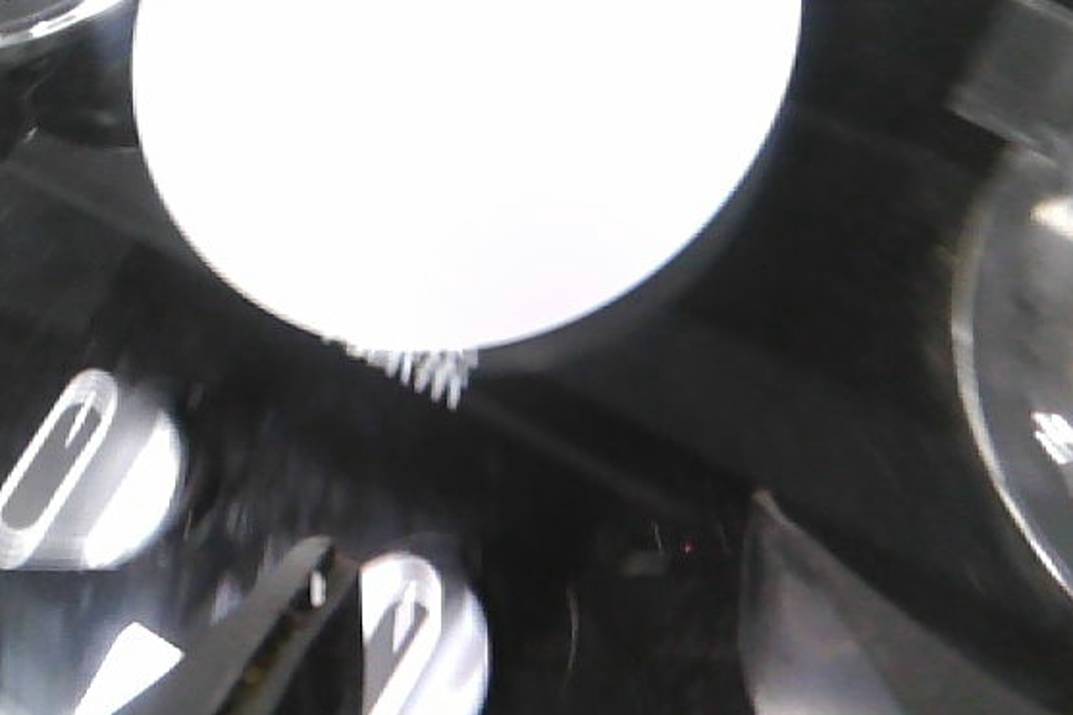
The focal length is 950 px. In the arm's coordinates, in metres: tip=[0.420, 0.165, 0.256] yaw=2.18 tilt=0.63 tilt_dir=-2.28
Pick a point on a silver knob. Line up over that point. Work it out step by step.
Silver knob: at (411, 656)
Going straight down, the gripper lands at: (644, 590)
Error right in the picture ≈ -0.047 m
Error up in the picture ≈ -0.012 m
Picture right, in the arm's axes = (cos(yaw), sin(yaw)) = (cos(2.18), sin(2.18)) = (-0.572, 0.820)
Picture up, in the arm's axes = (-sin(yaw), cos(yaw)) = (-0.820, -0.572)
Move = error right × picture right + error up × picture up = -0.047 × (-0.572, 0.820) + (-0.012) × (-0.820, -0.572) = (0.037, -0.032) m
Target = tip + move = (0.420, 0.165) + (0.037, -0.032) = (0.457, 0.133) m
Length of the move = √(0.037² + (-0.032)²) = 0.049 m
Lined up before the move (within 0.02 m)? 0.049 ≥ 0.02, so no
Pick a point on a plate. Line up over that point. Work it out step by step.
Plate: at (469, 105)
Going straight down, the gripper lands at: (644, 590)
Error right in the picture ≈ -0.042 m
Error up in the picture ≈ 0.133 m
Picture right, in the arm's axes = (cos(yaw), sin(yaw)) = (cos(2.18), sin(2.18)) = (-0.572, 0.820)
Picture up, in the arm's axes = (-sin(yaw), cos(yaw)) = (-0.820, -0.572)
Move = error right × picture right + error up × picture up = -0.042 × (-0.572, 0.820) + 0.133 × (-0.820, -0.572) = (-0.085, -0.111) m
Target = tip + move = (0.420, 0.165) + (-0.085, -0.111) = (0.335, 0.054) m
Length of the move = √((-0.085)² + (-0.111)²) = 0.140 m
Lined up before the move (within 0.02 m)? 0.140 ≥ 0.02, so no
